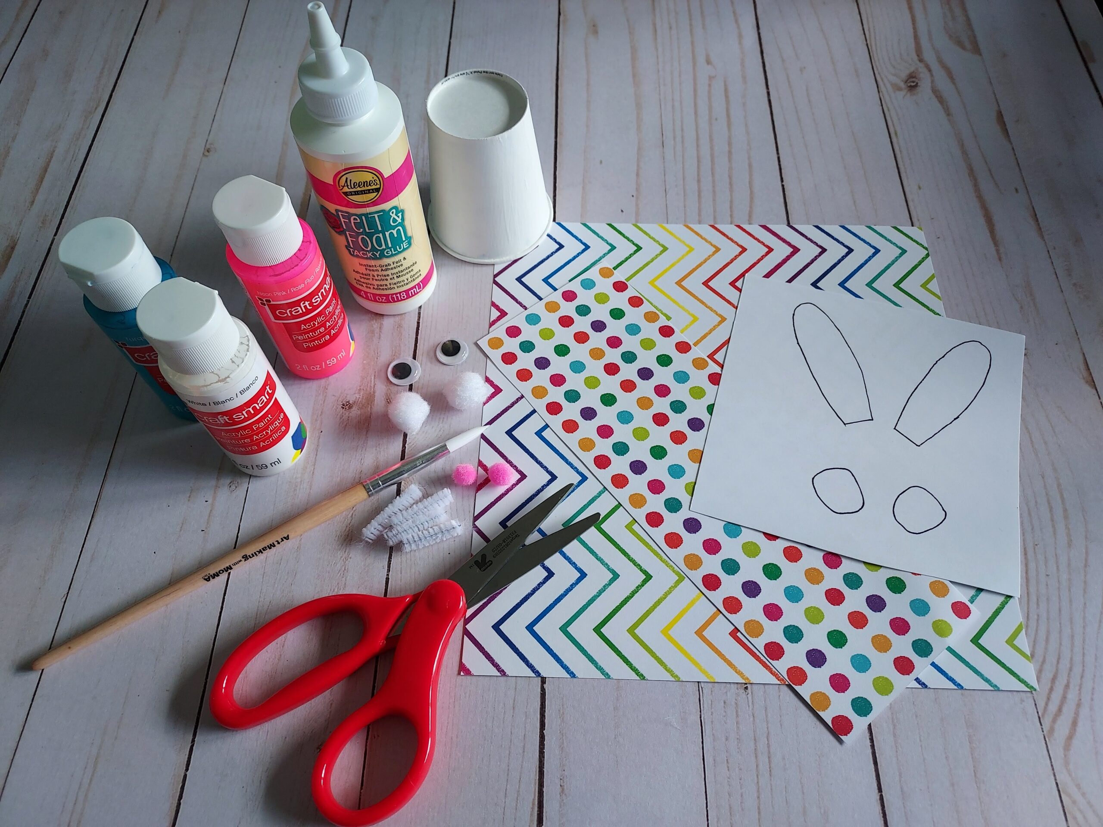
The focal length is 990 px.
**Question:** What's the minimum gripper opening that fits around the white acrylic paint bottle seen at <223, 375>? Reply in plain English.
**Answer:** The real width of the white acrylic paint bottle seen at <223, 375> is roughly 4cm.

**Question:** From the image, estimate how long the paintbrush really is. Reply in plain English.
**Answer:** Based on the photo, the length of the paintbrush is estimated at 23cm.

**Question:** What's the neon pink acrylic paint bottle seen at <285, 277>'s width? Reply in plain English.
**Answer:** From the image, the width of the neon pink acrylic paint bottle seen at <285, 277> is estimated at 4cm.

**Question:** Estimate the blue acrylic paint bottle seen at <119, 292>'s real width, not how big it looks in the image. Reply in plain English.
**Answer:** The width across the blue acrylic paint bottle seen at <119, 292> works out to 4cm.

